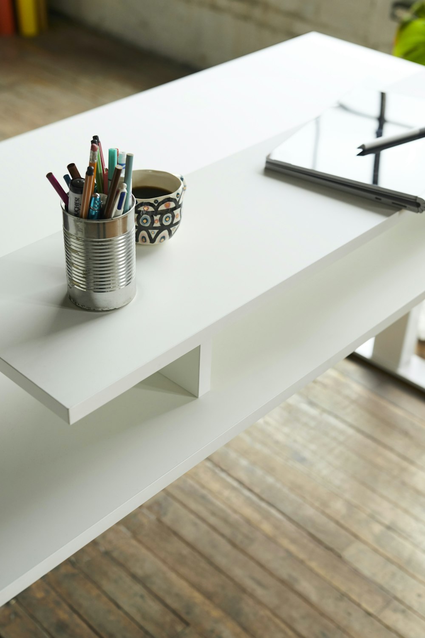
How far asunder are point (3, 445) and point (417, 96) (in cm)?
117

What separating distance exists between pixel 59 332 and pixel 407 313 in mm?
1362

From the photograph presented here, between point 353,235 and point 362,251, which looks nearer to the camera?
point 353,235

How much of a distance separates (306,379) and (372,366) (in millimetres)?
1117

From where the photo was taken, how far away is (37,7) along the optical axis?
446 centimetres

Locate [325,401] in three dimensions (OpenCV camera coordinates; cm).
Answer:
(33, 24, 209)

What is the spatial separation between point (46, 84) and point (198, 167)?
291 cm

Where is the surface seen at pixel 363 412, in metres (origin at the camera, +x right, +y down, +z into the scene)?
(0.43, 0.27, 2.06)

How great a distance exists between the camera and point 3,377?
1.18 m

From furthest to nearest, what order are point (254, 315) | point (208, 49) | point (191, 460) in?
point (208, 49) → point (254, 315) → point (191, 460)

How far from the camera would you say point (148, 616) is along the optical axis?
5.08 feet

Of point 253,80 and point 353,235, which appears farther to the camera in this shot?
point 253,80

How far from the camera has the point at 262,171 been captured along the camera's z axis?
4.25ft

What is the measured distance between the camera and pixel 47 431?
3.54 feet

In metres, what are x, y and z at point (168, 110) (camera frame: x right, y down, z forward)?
(-0.10, -0.47, 1.61)

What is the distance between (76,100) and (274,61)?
2144 millimetres

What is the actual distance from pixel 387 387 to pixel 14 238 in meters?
1.33

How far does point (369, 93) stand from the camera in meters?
1.54

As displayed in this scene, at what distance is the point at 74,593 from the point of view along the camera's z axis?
1.59 metres

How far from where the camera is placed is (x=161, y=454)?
3.38 ft

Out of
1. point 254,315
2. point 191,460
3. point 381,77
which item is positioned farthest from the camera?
point 381,77

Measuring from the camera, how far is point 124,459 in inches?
40.4

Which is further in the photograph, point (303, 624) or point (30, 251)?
point (303, 624)
